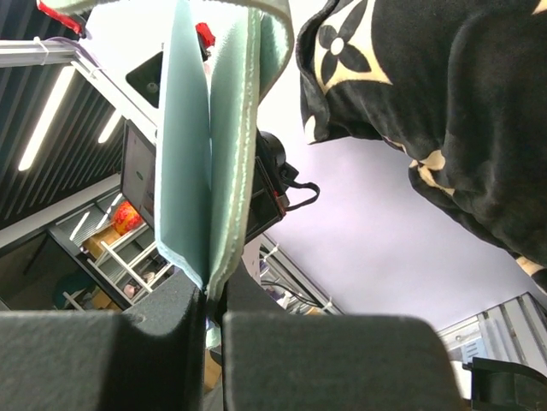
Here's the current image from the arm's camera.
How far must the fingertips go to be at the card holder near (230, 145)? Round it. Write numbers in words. Six centimetres
